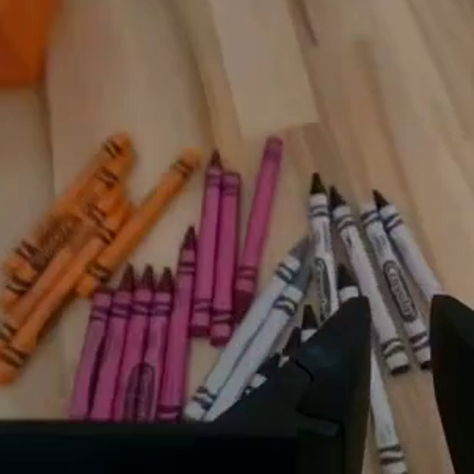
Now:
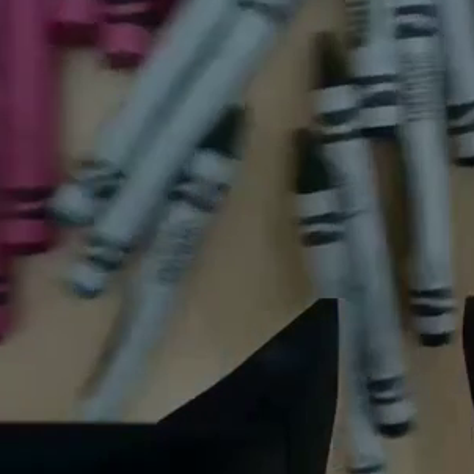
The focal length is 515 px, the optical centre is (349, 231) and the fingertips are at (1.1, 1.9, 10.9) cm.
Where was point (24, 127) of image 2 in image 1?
[173, 376]
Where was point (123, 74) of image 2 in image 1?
[219, 347]
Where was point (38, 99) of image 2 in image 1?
[181, 362]
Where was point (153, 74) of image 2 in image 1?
[233, 344]
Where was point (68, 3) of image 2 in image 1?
[198, 318]
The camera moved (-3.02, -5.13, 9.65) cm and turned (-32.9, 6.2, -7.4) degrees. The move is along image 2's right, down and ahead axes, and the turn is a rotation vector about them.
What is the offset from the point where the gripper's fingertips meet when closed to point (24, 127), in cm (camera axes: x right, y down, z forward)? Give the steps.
Match in image 1: (173, 376)
Lens distortion: small
Without the rotation = (173, 376) rotated by (32.9, -6.2, 7.4) degrees = (104, 42)
Parallax in y = 42 - 127 = -85 px
Pixels from centre = 42 - 231 = -189 px
Depth = (focal length · move down - pixels from centre · move ahead) / parallax = (515 · (-5.13) - (-189) · 9.65) / (-85) = (-2641.95 - (-1823.85)) / (-85) = -818.1 / (-85) = 9.6 cm
Right of the camera = (x - centre x) · depth / focal length = (24 - 349) · 9.6 / 515 = -6.1 cm
Down from the camera = (y - centre y) · depth / focal length = (127 - 231) · 9.6 / 515 = -1.9 cm
Offset = (right, down, depth) - fingertips = (-6.1, -1.9, 9.6) - (1.1, 1.9, 10.9) = (-7.2, -3.8, -1.3) cm
Would the fingertips close on that exact spot? no
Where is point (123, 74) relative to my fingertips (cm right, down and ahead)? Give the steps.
Match in image 1: (219, 347)
Lens distortion: small
Without the rotation = (219, 347) rotated by (32.9, -6.2, 7.4) degrees = (154, 17)
Parallax in y = 17 - 74 = -57 px
Pixels from centre = 17 - 231 = -214 px
Depth = (focal length · move down - pixels from centre · move ahead) / parallax = (515 · (-5.13) - (-214) · 9.65) / (-57) = (-2641.95 - (-2065.1)) / (-57) = -576.85 / (-57) = 10.1 cm
Right of the camera = (x - centre x) · depth / focal length = (123 - 349) · 10.1 / 515 = -4.4 cm
Down from the camera = (y - centre y) · depth / focal length = (74 - 231) · 10.1 / 515 = -3.1 cm
Offset = (right, down, depth) - fingertips = (-4.4, -3.1, 10.1) - (1.1, 1.9, 10.9) = (-5.5, -5.0, -0.8) cm
Would the fingertips close on that exact spot? no
